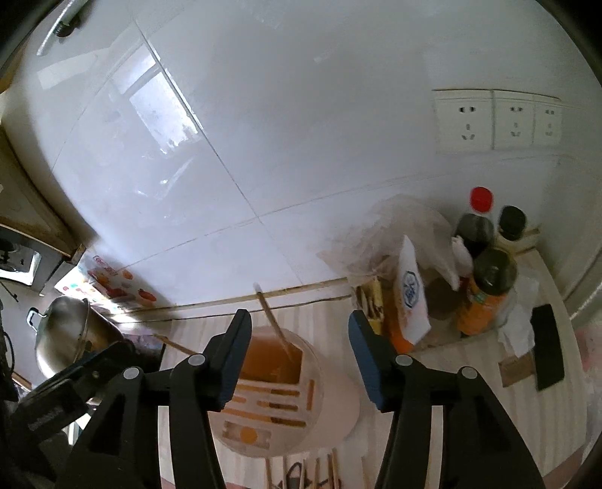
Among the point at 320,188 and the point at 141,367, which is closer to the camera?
the point at 320,188

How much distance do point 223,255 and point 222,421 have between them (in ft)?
0.91

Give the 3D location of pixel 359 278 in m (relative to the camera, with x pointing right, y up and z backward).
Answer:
(0.082, -0.030, -0.313)

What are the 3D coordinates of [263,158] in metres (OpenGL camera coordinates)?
(-0.044, 0.117, -0.256)

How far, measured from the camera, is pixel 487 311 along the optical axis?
221 mm

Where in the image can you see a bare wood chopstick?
[272,320]

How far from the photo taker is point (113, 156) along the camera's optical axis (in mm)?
231

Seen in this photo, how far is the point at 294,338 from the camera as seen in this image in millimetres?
222

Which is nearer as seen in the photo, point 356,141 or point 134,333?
point 356,141

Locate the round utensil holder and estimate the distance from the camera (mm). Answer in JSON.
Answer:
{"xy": [278, 391], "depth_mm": 190}

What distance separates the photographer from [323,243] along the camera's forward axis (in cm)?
36.6

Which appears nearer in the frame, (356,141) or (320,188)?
(356,141)

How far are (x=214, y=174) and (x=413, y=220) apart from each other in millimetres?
276

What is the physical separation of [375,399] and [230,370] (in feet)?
0.18

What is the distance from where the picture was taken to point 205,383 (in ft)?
0.22

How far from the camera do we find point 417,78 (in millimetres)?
165

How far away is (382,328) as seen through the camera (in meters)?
0.30

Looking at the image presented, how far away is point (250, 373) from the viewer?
0.22 meters

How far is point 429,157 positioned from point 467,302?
0.645 ft
